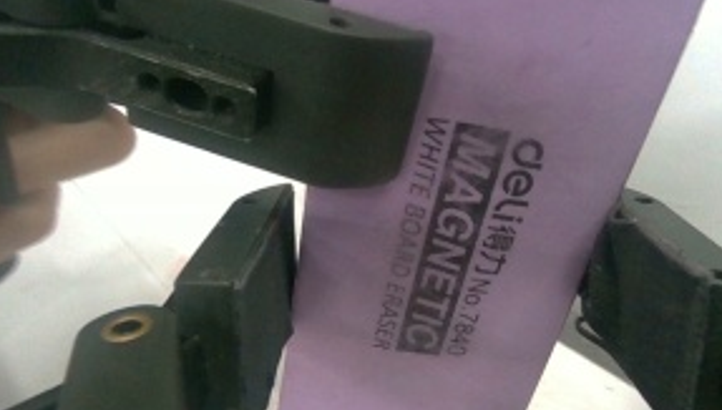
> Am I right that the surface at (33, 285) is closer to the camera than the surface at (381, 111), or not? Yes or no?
no
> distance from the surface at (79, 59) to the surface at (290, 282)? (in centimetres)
~4.9 cm
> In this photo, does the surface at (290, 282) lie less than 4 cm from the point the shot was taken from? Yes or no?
no
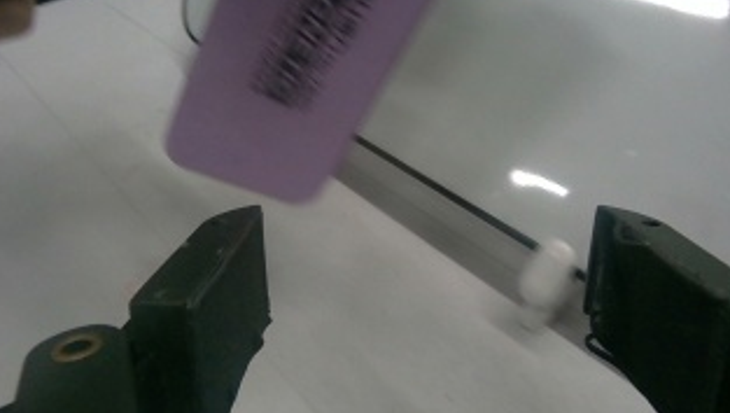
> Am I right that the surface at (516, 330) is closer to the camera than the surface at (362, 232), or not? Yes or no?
yes
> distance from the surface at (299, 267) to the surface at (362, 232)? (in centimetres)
~3.2 cm
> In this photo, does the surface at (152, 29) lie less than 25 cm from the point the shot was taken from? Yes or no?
no
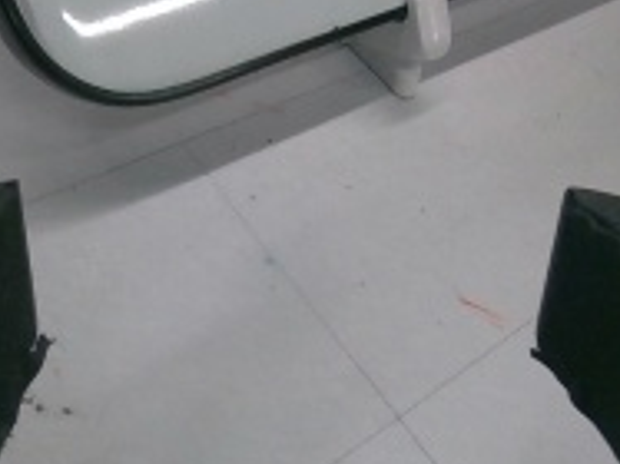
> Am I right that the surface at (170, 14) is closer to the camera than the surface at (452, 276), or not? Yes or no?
yes
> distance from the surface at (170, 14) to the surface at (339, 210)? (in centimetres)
~6.8 cm
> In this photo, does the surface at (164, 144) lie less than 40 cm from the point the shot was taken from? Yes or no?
yes
